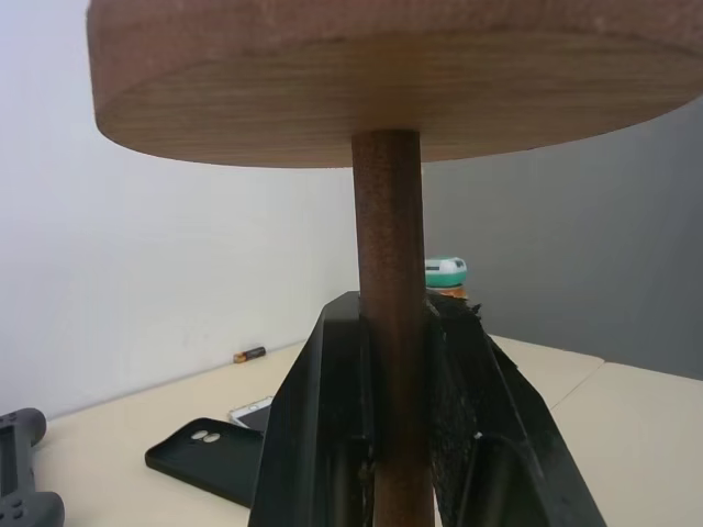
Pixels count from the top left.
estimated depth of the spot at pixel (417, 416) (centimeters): 8
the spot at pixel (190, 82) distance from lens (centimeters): 5
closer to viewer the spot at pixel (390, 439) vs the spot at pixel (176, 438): spot at pixel (390, 439)
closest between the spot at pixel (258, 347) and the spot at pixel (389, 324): spot at pixel (389, 324)
